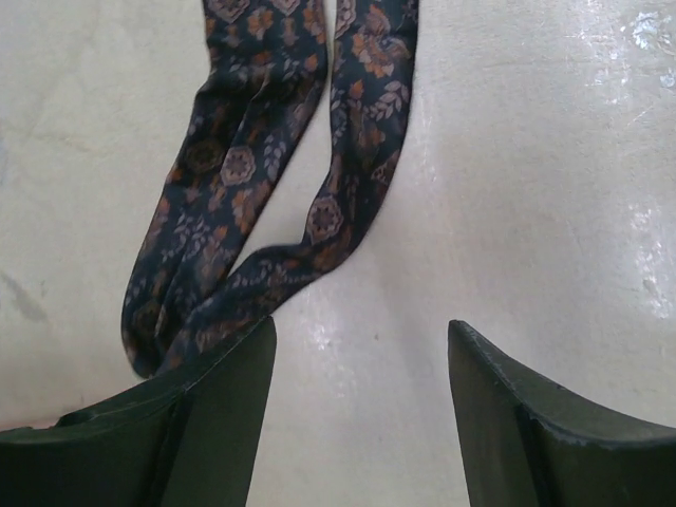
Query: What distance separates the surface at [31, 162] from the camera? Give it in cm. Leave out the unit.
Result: 24.1
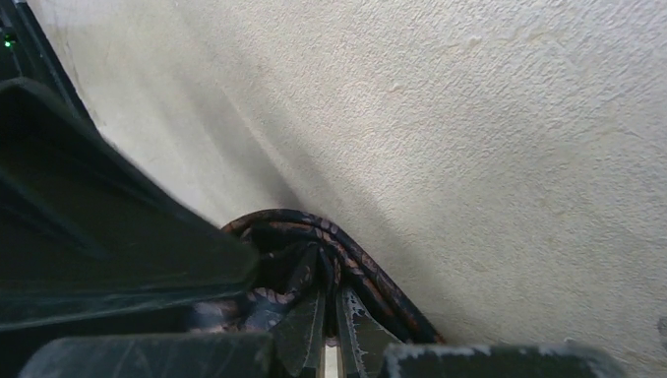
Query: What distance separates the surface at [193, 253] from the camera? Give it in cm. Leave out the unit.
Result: 11.0
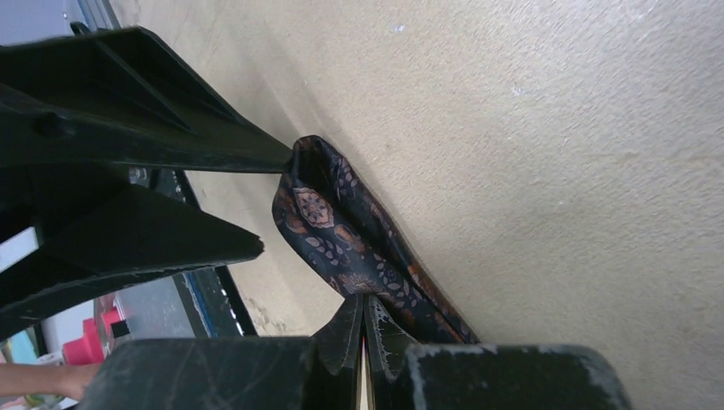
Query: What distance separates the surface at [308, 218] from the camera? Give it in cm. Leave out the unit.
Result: 15.6
